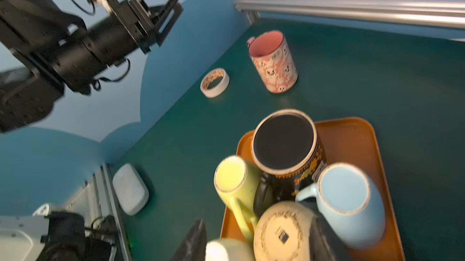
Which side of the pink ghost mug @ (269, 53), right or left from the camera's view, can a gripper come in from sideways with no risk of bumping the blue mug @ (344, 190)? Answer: Left
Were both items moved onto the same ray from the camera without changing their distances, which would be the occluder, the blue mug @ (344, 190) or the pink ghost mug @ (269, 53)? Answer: The blue mug
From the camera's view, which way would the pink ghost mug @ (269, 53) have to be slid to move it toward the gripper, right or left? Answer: Left
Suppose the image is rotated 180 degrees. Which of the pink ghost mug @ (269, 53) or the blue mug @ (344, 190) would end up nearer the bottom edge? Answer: The pink ghost mug
